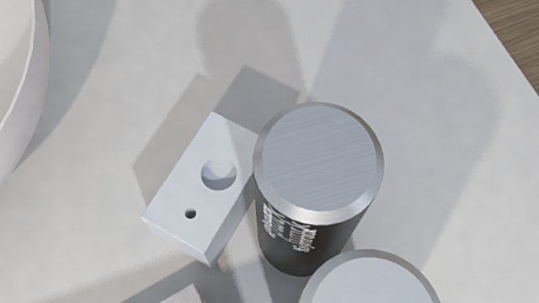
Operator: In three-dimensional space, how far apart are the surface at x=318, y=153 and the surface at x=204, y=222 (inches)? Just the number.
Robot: 4
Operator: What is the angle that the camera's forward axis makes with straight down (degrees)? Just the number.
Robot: 22
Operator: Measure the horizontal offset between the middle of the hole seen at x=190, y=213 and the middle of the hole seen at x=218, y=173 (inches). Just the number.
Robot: 1
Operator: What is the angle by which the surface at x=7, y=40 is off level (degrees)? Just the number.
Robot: 37
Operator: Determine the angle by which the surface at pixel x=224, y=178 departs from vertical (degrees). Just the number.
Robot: 90
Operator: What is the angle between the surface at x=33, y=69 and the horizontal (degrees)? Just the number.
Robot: 89
